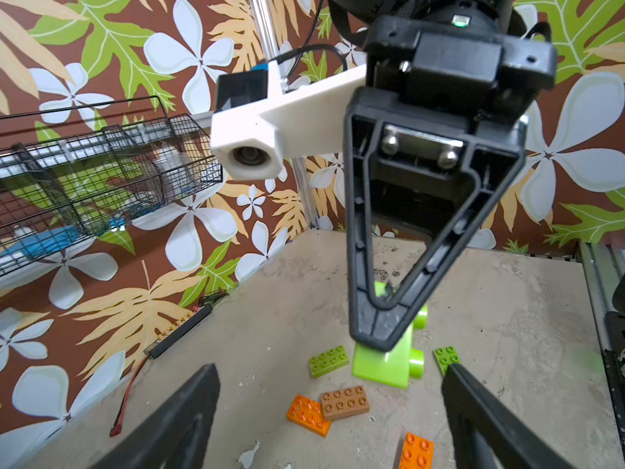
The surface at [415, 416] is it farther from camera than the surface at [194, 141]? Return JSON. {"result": false}
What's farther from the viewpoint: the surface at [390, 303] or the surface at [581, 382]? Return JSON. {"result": "surface at [581, 382]"}
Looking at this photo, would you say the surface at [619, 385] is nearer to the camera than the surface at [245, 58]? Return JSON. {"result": true}
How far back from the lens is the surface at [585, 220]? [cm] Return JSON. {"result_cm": 49.3}
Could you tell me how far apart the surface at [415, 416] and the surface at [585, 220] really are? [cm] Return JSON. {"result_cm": 51.7}
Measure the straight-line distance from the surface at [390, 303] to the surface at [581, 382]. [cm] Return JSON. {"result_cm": 42.7}
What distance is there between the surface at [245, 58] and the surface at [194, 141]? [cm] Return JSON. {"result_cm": 26.7}
